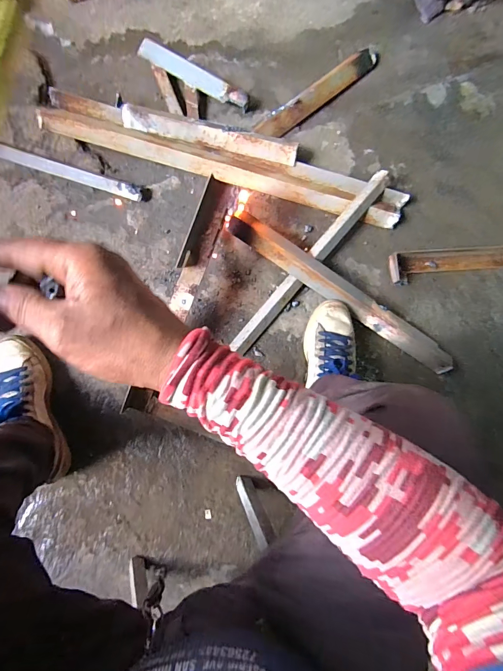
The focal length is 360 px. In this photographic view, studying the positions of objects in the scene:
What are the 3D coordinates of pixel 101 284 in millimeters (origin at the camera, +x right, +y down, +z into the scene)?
(-85, -29, 203)

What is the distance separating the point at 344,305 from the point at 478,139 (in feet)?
1.779

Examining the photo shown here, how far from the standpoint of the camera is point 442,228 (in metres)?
0.812

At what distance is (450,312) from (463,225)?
209 mm

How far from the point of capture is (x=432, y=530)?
0.184 meters

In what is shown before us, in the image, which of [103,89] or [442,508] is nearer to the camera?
[442,508]

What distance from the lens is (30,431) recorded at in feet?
1.792

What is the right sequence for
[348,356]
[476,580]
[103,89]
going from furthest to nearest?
[103,89] > [348,356] > [476,580]

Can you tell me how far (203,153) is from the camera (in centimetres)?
77.5

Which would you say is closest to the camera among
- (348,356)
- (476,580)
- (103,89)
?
(476,580)

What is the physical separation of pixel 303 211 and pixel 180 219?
0.882ft

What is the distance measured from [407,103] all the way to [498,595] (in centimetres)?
97.3

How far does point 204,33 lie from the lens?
0.812m

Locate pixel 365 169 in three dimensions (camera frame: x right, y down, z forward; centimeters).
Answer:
(25.7, -37.4, 80.5)

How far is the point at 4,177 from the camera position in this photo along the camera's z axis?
2.441 feet

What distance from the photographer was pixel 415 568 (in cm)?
18.7

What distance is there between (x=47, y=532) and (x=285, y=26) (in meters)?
1.204

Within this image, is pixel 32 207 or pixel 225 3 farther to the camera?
pixel 225 3

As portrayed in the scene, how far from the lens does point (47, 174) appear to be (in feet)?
2.442

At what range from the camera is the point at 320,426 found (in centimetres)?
20.7

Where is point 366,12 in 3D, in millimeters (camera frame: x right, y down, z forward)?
(271, -762, 845)

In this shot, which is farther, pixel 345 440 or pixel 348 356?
pixel 348 356

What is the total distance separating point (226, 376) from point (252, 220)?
560 millimetres
